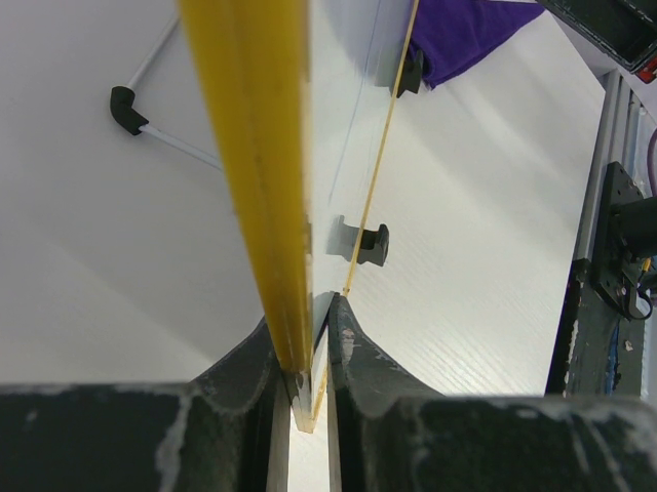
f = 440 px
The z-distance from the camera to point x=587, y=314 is 42 cm.
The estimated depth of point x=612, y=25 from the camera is 27 cm.
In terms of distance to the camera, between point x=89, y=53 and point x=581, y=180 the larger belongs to point x=581, y=180.
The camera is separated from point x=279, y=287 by 7 cm.
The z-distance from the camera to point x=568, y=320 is 40 cm.
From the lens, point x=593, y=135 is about 53 cm away.
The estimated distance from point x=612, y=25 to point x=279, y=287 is 30 cm.
